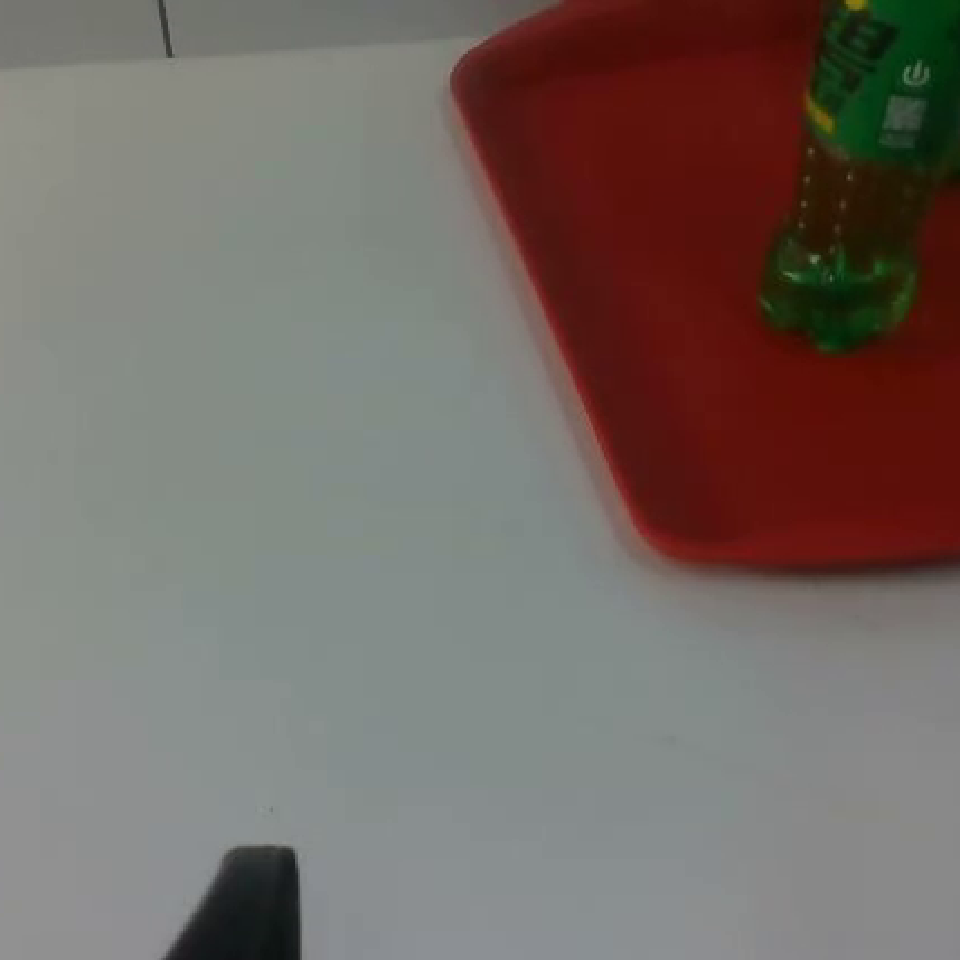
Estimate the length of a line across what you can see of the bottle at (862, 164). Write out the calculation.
Actual size ≈ 4.8 cm
Edge pixels: (803, 151), (938, 182)
Size in pixels = √((938 - 803)² + (182 - 151)²) = 139 px
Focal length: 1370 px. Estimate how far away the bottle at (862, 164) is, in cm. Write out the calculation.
Depth = focal length × actual size / size in pixels = 1370 × 4.8 / 139 = 47.3 cm
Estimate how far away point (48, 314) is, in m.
0.607
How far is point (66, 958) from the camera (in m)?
0.413
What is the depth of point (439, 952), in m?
0.408
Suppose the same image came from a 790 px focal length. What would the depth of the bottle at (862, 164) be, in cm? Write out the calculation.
Depth = focal length × actual size / size in pixels = 790 × 4.8 / 139 = 27.3 cm
